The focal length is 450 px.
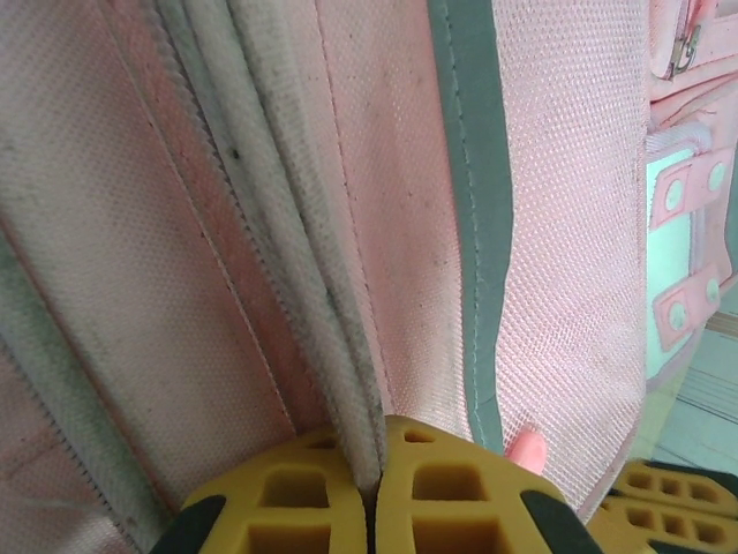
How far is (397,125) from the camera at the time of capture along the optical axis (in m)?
0.09

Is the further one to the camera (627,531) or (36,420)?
(627,531)

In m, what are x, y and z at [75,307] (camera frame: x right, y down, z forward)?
(-0.041, 0.005, 0.063)

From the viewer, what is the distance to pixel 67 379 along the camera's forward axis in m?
0.06

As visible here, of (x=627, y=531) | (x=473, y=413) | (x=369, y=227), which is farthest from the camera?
(x=627, y=531)

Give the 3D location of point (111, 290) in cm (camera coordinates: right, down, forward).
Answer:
(-3.7, 0.2, 6.5)

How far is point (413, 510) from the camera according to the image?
5.9 centimetres

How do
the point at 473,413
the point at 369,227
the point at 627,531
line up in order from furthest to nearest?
the point at 627,531 > the point at 473,413 > the point at 369,227

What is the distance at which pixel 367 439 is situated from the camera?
7.2 cm

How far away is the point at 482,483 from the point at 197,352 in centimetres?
4.9

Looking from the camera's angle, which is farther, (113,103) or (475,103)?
(475,103)

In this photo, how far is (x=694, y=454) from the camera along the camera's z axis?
600mm

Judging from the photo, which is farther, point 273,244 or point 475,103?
point 475,103

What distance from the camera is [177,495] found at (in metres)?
0.08

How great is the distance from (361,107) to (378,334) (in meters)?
0.04

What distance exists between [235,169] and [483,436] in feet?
0.31

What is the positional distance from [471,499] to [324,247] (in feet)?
0.15

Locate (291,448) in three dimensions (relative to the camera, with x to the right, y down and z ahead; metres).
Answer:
(-0.013, 0.030, 0.078)

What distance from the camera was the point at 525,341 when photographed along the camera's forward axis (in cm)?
12.0

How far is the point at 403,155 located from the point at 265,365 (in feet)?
0.15

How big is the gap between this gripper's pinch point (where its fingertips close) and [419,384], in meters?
0.02

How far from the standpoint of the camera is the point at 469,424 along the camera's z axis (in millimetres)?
116

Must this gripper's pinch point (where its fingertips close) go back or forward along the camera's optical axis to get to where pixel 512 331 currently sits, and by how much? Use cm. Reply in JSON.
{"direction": "forward", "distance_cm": 2.4}

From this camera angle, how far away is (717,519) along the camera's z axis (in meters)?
0.18

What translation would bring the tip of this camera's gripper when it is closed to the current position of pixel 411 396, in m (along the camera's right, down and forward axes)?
(0.010, -0.007, 0.008)

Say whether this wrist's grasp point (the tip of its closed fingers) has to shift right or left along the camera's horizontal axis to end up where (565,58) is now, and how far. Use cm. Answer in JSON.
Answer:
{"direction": "right", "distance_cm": 4.7}
